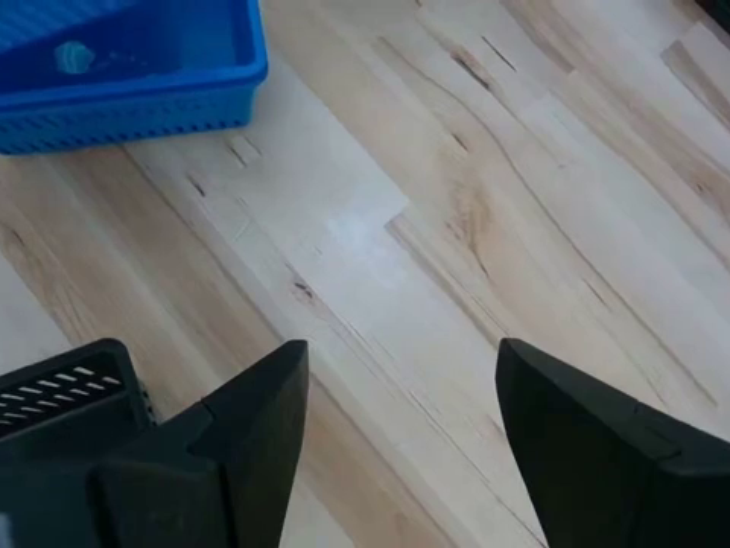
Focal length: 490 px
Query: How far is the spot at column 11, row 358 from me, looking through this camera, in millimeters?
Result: 234mm
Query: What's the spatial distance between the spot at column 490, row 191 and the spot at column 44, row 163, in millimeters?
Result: 236mm
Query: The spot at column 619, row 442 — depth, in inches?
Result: 2.5in
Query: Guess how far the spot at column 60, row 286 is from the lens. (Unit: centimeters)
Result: 24.2cm
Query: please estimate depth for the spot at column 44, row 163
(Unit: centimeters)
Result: 25.5cm
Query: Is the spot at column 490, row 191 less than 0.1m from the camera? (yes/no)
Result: no
